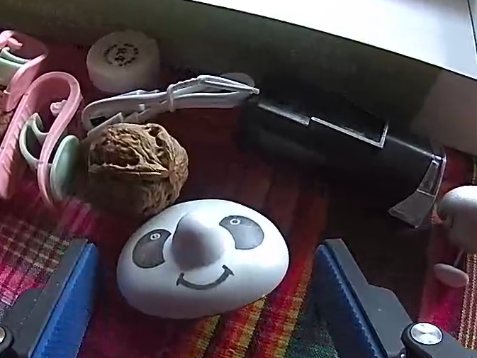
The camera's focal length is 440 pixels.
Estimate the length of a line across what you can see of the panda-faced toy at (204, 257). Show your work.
Real size ~ 4.4 cm
Edge pixels: (116, 273), (285, 243)
Size in the image = sqrt((285 - 116)**2 + (273 - 243)**2) = 172 px
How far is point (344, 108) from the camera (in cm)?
13.4
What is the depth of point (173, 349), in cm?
10.9
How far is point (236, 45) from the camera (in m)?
0.150
